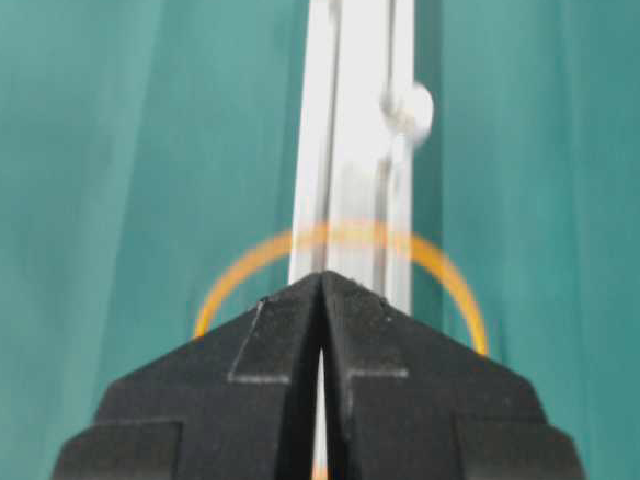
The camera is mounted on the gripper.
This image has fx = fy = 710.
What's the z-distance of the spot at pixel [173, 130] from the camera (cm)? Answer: 39.0
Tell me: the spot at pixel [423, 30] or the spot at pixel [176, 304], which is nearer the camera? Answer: spot at pixel [176, 304]
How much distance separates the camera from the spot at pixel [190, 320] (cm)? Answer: 35.3
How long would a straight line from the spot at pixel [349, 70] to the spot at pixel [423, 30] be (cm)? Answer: 7.3
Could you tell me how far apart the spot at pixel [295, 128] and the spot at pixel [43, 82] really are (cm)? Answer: 14.1
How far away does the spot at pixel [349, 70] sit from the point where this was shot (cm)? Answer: 38.4
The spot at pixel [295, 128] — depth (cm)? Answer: 39.7
